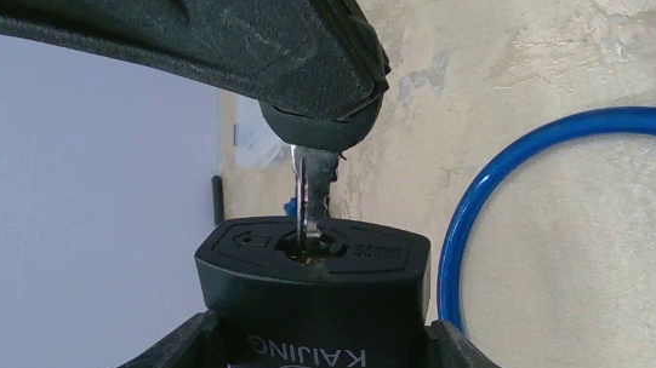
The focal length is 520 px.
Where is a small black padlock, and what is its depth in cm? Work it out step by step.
Position in the image: (323, 312)
Edge pixels: (218, 314), (423, 319)
Size in pixels = √((423 − 218)² + (319 − 314)²) = 205 px
Real size ≈ 5.1 cm
Distance from the camera = focal length × real size ÷ size in pixels = 520 × 5.1 ÷ 205 = 12.9 cm
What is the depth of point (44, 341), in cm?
58.3
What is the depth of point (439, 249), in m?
0.34
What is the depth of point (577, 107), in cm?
26.4
